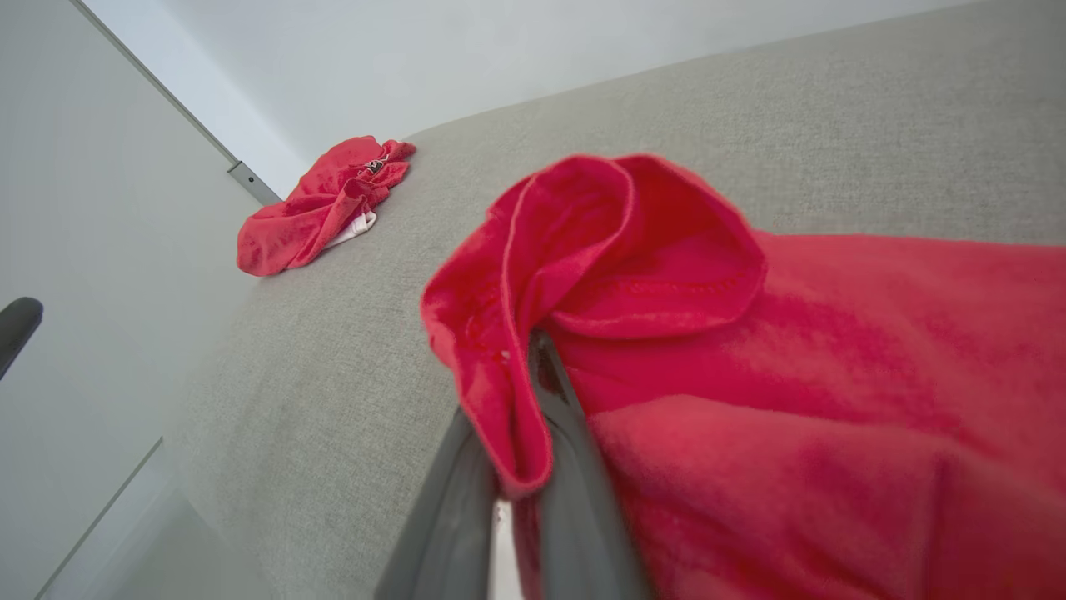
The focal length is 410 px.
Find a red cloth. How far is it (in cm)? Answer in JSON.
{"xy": [305, 222], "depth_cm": 37.6}
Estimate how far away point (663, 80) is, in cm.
27.8
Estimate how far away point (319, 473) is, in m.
0.226
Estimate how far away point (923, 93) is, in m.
0.164
